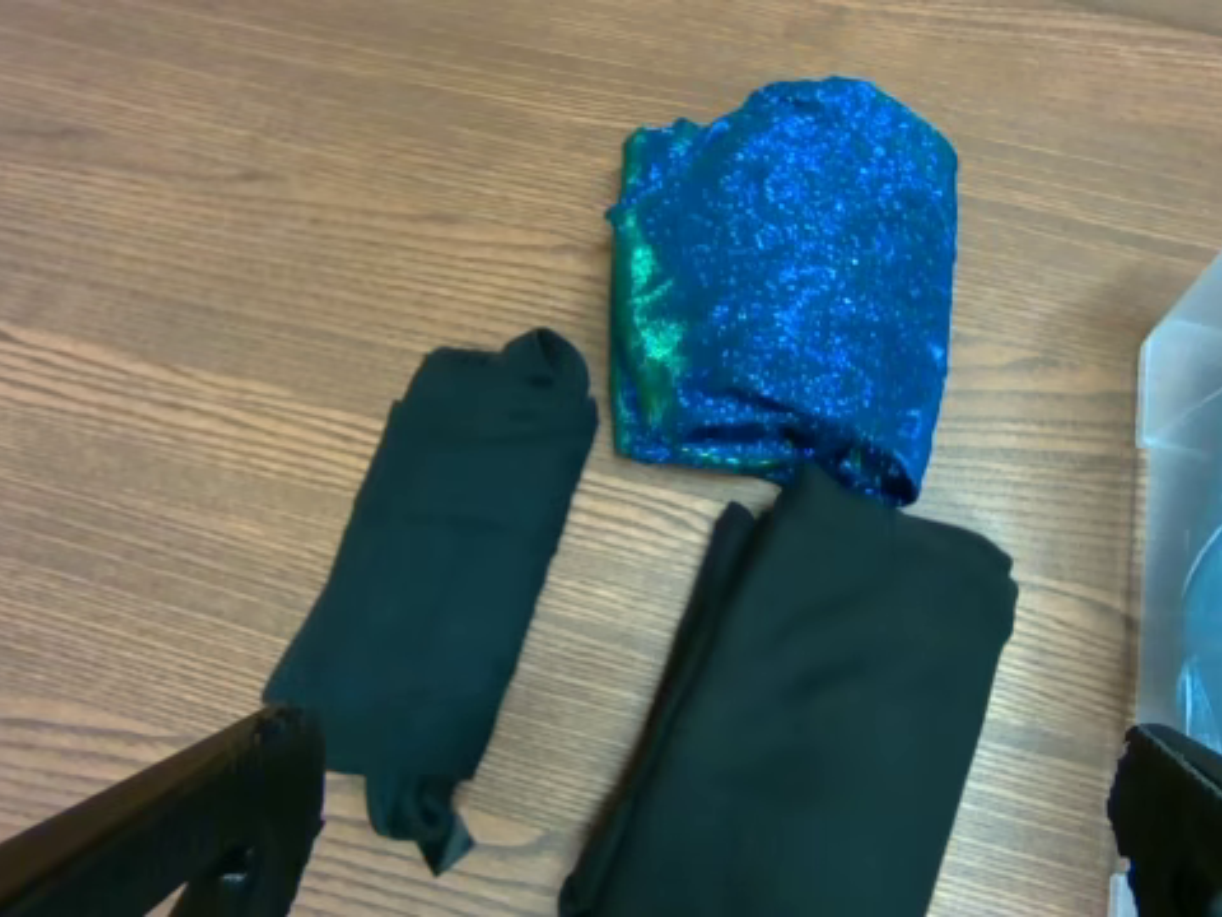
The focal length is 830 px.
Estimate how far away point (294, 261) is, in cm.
44.0
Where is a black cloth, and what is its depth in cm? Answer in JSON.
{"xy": [403, 650], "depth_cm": 35.2}
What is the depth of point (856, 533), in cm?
34.3
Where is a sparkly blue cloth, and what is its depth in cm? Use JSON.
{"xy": [782, 215], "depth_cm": 37.7}
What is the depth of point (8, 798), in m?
0.353
